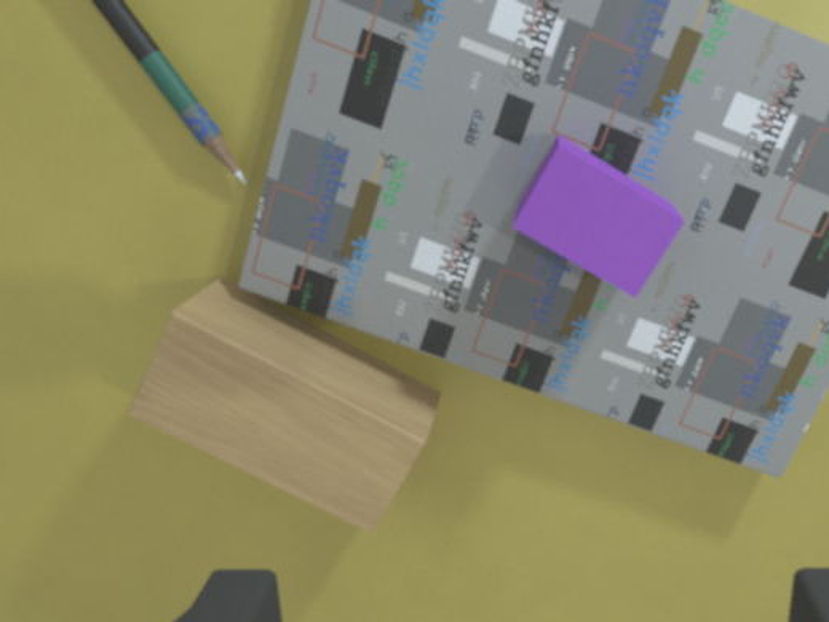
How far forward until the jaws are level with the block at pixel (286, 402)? 0.174 meters
